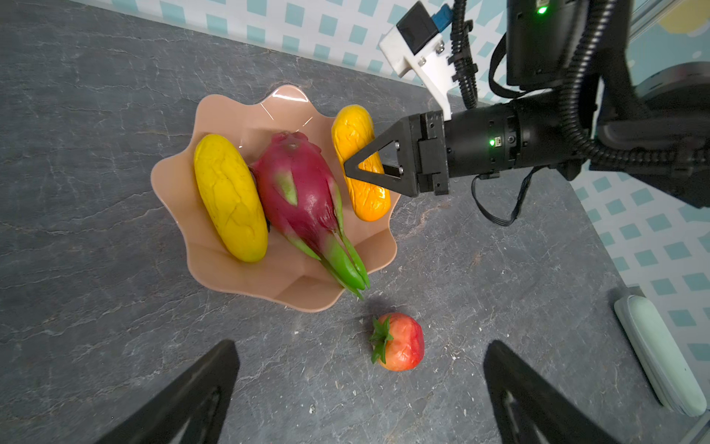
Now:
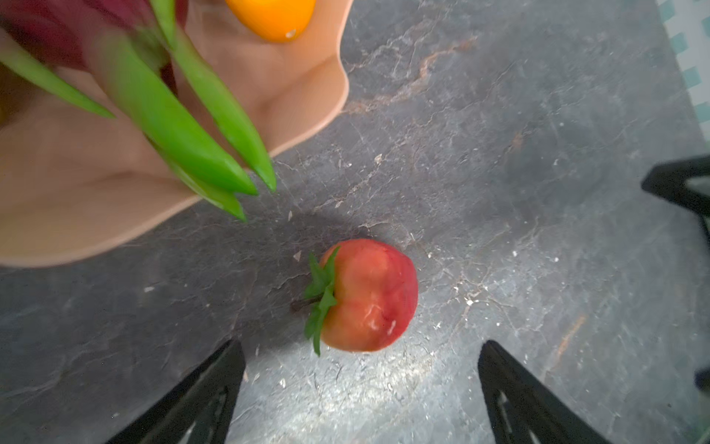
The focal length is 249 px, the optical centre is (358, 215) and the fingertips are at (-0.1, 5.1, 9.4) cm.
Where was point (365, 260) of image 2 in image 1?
[402, 323]
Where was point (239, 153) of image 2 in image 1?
[359, 274]
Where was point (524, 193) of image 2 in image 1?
[483, 291]
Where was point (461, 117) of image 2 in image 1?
[443, 245]
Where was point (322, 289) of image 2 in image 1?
[383, 334]
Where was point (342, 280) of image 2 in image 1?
[392, 331]
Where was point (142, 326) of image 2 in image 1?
[293, 351]
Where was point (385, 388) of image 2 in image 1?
[408, 405]
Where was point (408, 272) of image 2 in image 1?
[420, 331]
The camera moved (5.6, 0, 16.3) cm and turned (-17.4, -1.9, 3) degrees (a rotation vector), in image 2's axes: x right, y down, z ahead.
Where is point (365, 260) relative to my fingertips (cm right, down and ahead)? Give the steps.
Match in image 1: (402, 323)
Lens distortion: small
Without the rotation = (402, 323) rotated by (17.4, 1.9, -3) degrees = (410, 239)
Parallax in x = 410 − 365 = 45 px
Pixels from centre = 410 − 358 = 52 px
Depth = (focal length × move right − pixels from centre × move ahead) ÷ parallax = (249 × 5.6 − 52 × 16.3) ÷ 45 = (1394.4 − 847.6) ÷ 45 = 546.8 ÷ 45 = 12.2 cm
Right of the camera = (x − centre x) × depth ÷ focal length = (365 − 358) × 12.2 ÷ 249 = 0.3 cm
Down from the camera = (y − centre y) × depth ÷ focal length = (260 − 215) × 12.2 ÷ 249 = 2.2 cm
From the fingertips = (right, down, depth) − fingertips = (0.3, 2.2, 12.2) − (-0.1, 5.1, 9.4) = (0.4, -2.9, 2.8) cm
Between the fingers? no
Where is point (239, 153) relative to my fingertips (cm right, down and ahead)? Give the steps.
Match in image 1: (359, 274)
Lens distortion: small
Without the rotation = (359, 274) rotated by (17.4, 1.9, -3) degrees = (368, 197)
Parallax in x = 368 − 239 = 129 px
Pixels from centre = 368 − 358 = 10 px
Depth = (focal length × move right − pixels from centre × move ahead) ÷ parallax = (249 × 5.6 − 10 × 16.3) ÷ 129 = (1394.4 − 163) ÷ 129 = 1231.4 ÷ 129 = 9.5 cm
Right of the camera ≈ -4.6 cm
Down from the camera ≈ -2.2 cm
From the fingertips = (right, down, depth) − fingertips = (-4.6, -2.2, 9.5) − (-0.1, 5.1, 9.4) = (-4.5, -7.3, 0.1) cm
Between the fingers? no
